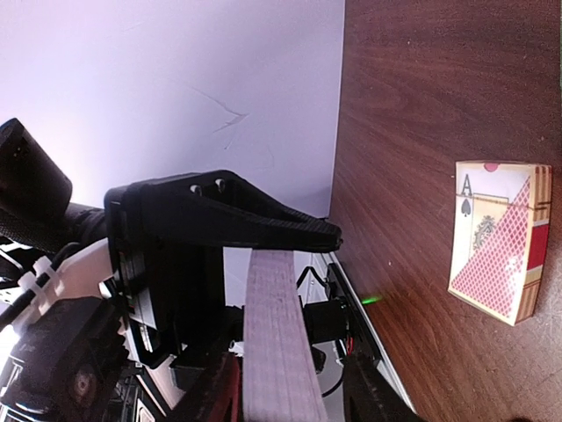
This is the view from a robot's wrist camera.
**What is the depth value of point <231, 231> in mm?**
~114mm

**I'm wondering how far point <464, 227> is from point <108, 87>. In mm, please.**
~512mm

**Estimate the real-world distance between point <154, 265> and the card box seen at <496, 239>. In mm, please.**
~183mm

**Tell me the distance between the camera and the card box seen at <496, 239>. In mm, please.**
~142mm

**Compute the depth of point <419, 403> in camera coordinates. In mm, please.**
~241mm

**In terms of distance from the camera, does point <464, 227> exceed point <108, 87>? (Y/N)**
N

**Which is farther away in this picture, point <335, 76> or point <154, 265>?**
point <335, 76>

